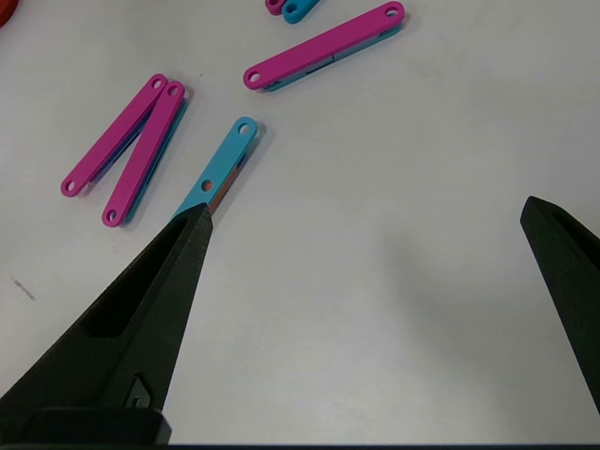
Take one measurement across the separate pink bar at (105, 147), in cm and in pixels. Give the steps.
True span ≈ 13.0 cm
Endpoints: (65, 195), (165, 77)
Span in pixels = √((165 − 65)² + (195 − 77)²) = 155 px
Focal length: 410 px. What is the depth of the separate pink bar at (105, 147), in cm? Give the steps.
Depth = focal length × true span ÷ span in pixels = 410 × 13.0 ÷ 155 = 34.4 cm
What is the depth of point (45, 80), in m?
0.401
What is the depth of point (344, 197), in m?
0.277
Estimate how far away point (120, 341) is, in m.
0.077
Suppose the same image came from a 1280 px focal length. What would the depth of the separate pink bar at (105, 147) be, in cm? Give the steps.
Depth = focal length × true span ÷ span in pixels = 1280 × 13.0 ÷ 155 = 107.4 cm
